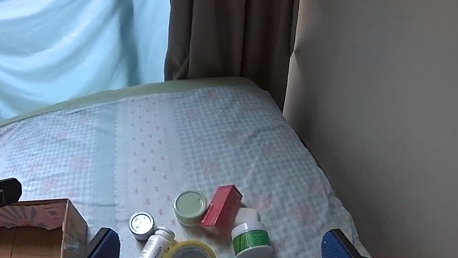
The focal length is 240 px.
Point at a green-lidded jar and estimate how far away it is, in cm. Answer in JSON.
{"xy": [250, 238], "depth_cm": 40.3}
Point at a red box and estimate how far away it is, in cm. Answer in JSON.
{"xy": [217, 221], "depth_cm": 44.2}
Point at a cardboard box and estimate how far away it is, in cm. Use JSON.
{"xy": [26, 253], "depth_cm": 39.2}
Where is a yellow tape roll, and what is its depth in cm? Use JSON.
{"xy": [191, 246], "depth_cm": 42.4}
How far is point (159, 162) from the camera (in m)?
0.593
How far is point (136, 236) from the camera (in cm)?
43.8
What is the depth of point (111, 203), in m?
0.507
